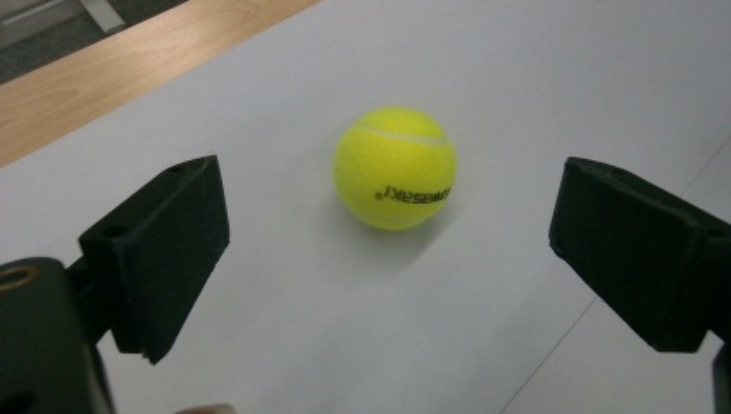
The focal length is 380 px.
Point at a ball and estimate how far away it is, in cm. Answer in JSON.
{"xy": [393, 168], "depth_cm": 17.7}
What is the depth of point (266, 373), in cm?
18.8
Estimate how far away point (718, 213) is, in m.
0.243
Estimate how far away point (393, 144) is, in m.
0.178
